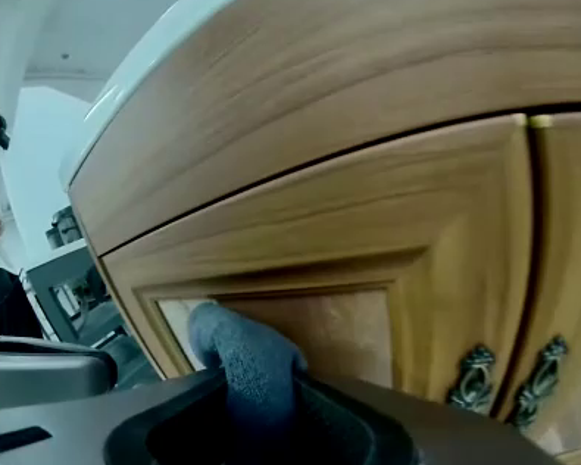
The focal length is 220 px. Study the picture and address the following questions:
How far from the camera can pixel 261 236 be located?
91mm

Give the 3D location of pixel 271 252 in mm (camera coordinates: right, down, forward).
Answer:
(-8, 8, 92)

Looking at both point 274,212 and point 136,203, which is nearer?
point 274,212

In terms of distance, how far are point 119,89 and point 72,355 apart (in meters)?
0.15

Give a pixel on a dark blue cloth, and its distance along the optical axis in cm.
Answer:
(247, 377), 7.7 cm

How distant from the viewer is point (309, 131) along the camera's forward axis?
0.236 ft

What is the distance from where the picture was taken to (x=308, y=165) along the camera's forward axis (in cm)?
7.5

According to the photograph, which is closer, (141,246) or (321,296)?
(321,296)

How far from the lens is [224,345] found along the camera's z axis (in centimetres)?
8.8

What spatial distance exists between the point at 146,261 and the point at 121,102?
0.10 meters

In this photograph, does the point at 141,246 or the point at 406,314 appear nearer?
the point at 406,314

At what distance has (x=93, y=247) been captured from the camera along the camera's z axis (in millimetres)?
157

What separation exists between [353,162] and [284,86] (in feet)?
0.11

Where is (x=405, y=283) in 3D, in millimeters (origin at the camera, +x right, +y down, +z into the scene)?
(42, 17, 76)

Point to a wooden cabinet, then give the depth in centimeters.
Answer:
[408, 253], 7.2 centimeters

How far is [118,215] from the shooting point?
12.6cm

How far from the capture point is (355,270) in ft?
0.27

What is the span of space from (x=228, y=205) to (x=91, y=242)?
0.543 ft

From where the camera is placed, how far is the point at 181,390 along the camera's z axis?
6.3 cm
